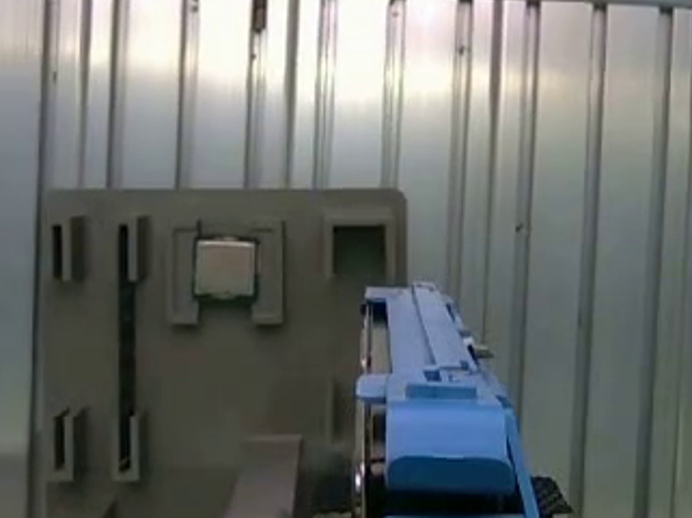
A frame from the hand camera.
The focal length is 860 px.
Prompt: If the image were displayed upside down on a monitor, which of the small square chip seen at (231,270) or the gray fixture would a viewer see further down the screen?
Response: the small square chip

Prompt: If an object sitting exactly at the photo's centre swapped places with the gray fixture, which way would the gray fixture move, left or right?
Response: right

Prompt: Would swinging the camera right bring the small square chip seen at (231,270) closer to the middle of the image?
Response: no

Prompt: Splitting the image down the middle and listing items per half, on which half's list, left or right, does the gray fixture not appear?
Response: right

